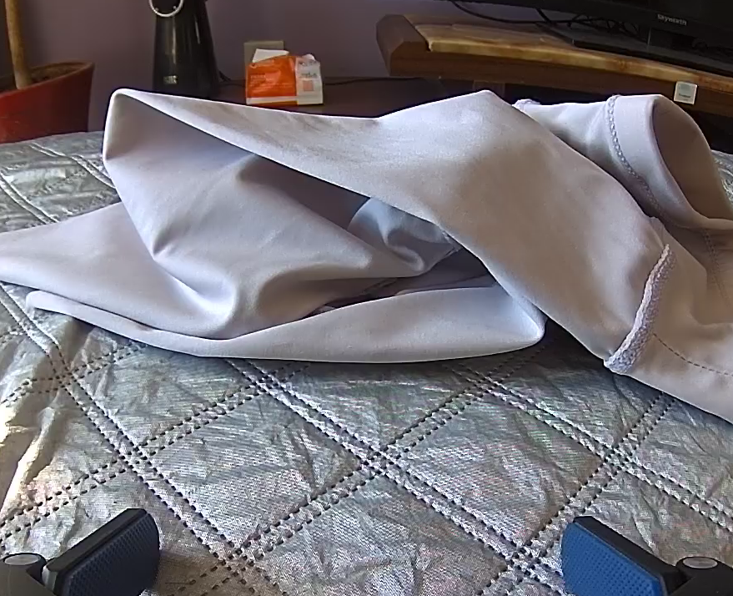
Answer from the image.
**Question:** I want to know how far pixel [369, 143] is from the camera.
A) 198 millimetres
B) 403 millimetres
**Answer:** A

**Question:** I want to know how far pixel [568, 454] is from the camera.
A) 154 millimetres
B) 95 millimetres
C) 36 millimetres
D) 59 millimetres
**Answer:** A

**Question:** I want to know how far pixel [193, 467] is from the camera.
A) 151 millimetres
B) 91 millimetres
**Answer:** A

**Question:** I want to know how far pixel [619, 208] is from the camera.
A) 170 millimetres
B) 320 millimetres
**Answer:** A

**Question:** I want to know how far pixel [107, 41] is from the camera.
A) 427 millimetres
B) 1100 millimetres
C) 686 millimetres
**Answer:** B

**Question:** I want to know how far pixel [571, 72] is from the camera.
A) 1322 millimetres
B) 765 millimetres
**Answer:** B

